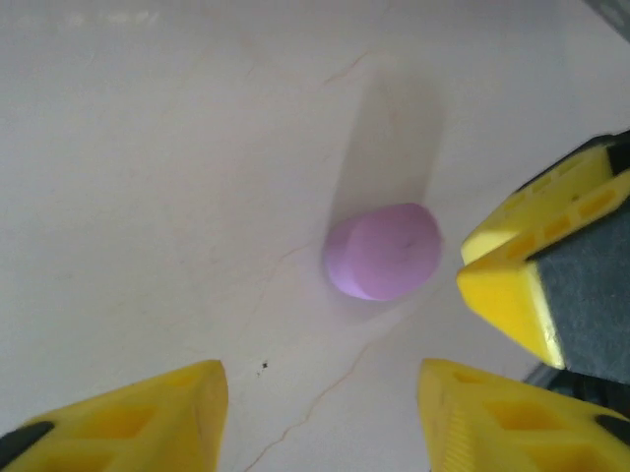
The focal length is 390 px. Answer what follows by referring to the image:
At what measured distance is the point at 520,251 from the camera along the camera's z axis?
0.119m

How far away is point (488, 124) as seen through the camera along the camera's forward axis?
26.0cm

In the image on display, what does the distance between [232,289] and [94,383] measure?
0.192ft

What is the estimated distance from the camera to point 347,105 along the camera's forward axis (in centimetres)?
19.8

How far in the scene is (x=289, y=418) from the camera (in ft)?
0.563

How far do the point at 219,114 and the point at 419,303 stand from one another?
14.4cm

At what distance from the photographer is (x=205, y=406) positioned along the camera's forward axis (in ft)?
0.258

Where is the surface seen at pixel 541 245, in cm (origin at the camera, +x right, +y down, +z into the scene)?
(6.7, 0.3, 11.3)

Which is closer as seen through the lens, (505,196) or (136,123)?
(136,123)

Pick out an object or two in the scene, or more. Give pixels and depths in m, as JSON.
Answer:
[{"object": "purple case", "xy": [384, 251], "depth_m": 0.178}]

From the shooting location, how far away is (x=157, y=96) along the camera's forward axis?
14.9 centimetres

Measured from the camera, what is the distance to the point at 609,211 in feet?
0.328

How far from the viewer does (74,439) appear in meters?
0.059

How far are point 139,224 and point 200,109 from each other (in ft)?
0.173

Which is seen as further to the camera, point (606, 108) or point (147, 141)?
point (606, 108)

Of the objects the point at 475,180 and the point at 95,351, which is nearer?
the point at 95,351

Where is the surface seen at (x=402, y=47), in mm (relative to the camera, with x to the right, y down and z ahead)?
(50, -108, 221)

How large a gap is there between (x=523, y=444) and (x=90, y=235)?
0.138 m
